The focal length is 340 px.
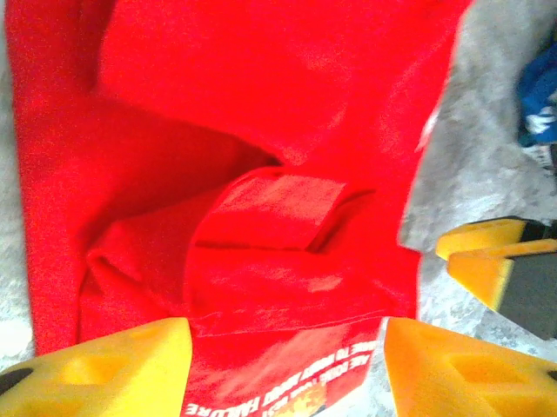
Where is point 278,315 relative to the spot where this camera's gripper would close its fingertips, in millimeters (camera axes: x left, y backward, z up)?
(3, -82, -20)

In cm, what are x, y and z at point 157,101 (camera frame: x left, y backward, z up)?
(4.2, -11.3, 3.6)

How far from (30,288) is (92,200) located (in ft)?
0.13

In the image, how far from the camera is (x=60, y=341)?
0.434ft

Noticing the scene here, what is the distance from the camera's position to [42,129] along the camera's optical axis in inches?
4.19

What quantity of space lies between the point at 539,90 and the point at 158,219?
0.39m

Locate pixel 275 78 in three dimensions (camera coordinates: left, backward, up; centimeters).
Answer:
(0.3, -13.8, 5.3)

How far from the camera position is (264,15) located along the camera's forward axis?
0.13 metres

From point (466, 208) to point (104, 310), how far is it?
37.6 cm

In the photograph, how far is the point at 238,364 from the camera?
174mm

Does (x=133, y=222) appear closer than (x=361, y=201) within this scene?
Yes

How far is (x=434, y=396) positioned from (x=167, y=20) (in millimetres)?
123

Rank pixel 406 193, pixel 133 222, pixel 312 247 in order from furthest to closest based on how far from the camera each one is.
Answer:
1. pixel 406 193
2. pixel 312 247
3. pixel 133 222

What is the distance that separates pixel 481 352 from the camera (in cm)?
7.0

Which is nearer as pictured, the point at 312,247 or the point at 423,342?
the point at 423,342

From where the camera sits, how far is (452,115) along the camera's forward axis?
289 mm

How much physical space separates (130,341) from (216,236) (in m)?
0.08

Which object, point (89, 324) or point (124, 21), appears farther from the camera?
point (89, 324)

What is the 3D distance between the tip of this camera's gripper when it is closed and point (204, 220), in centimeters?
4.7

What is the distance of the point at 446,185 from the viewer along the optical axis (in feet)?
1.07

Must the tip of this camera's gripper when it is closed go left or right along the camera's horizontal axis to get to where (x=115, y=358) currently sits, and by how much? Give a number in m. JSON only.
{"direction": "left", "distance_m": 0.036}

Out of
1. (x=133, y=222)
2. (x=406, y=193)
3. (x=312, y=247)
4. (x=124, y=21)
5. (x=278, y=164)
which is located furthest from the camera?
(x=406, y=193)

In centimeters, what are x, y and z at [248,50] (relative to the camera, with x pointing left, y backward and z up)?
(1.3, -12.9, 6.0)

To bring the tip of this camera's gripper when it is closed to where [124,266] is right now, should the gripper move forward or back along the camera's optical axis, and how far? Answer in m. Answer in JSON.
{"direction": "forward", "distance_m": 0.033}

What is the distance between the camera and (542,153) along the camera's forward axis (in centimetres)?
41.7

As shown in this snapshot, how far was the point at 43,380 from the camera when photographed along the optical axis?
2.38 inches

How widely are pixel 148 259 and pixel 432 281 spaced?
35.4 cm
